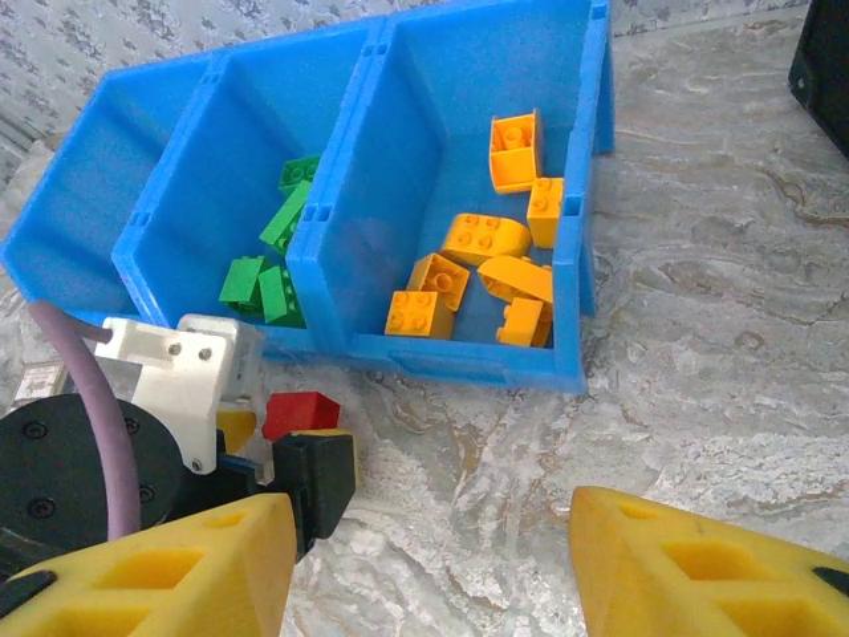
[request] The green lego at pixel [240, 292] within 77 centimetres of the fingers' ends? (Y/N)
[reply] Y
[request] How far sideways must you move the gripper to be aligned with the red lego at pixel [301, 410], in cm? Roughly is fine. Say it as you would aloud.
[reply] eight centimetres left
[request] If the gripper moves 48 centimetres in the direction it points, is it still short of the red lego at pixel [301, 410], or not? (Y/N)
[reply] N
